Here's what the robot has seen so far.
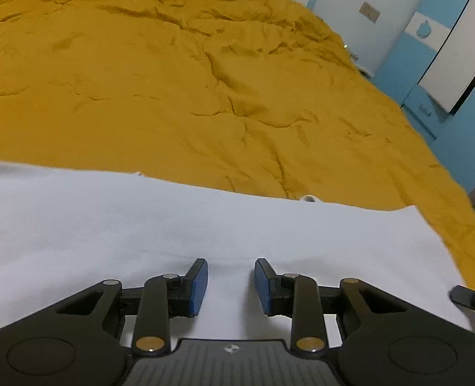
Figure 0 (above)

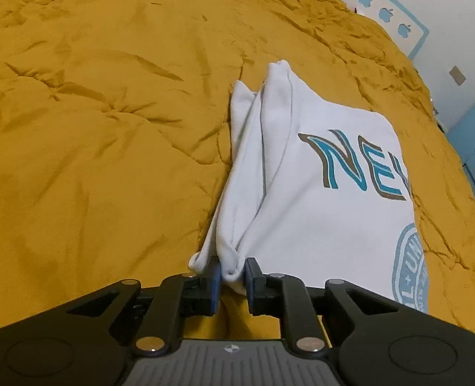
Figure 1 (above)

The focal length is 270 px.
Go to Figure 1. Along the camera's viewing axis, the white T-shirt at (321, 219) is 7 in out.
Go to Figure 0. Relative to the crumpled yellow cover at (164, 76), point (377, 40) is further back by 51 in.
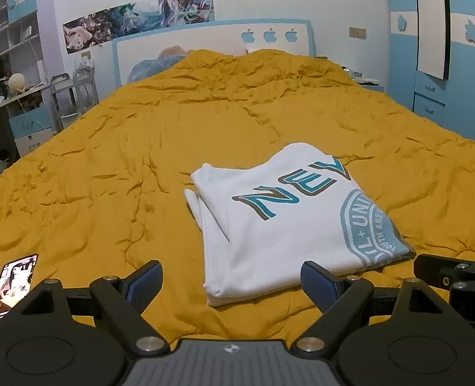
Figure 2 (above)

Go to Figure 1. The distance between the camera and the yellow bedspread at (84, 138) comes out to 7 in.
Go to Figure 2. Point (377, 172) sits 19 in from the camera.
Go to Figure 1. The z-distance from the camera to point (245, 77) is 13 in.
